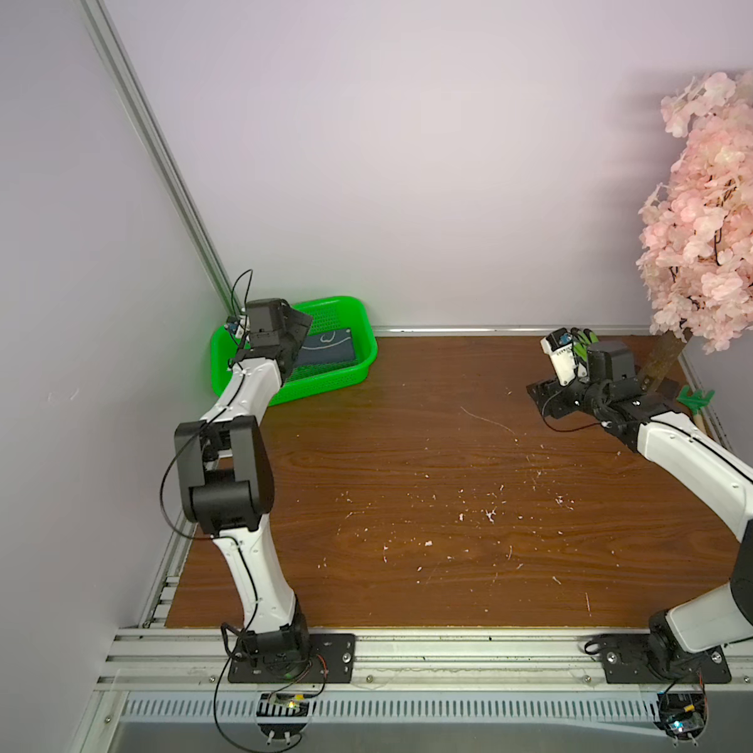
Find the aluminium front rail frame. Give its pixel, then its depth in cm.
(466, 693), 73.5 cm
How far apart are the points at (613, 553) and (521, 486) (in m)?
0.21
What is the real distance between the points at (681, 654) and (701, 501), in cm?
26.4
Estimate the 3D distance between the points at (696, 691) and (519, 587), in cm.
30.8
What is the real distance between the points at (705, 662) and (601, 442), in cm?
42.7
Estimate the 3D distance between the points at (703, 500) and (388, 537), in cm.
56.4
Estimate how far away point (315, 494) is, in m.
0.94
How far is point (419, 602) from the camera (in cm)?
81.6
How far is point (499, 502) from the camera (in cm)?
92.4
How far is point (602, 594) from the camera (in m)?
0.82
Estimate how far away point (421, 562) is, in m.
0.85
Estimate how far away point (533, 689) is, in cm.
72.6
